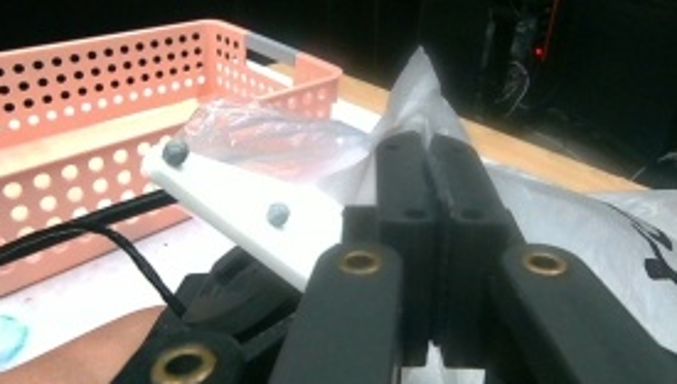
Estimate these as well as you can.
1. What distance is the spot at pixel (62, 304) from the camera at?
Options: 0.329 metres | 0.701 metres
0.329 metres
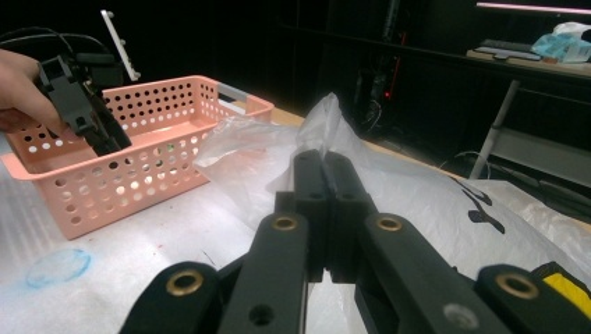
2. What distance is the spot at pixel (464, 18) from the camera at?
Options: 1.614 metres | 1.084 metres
1.614 metres
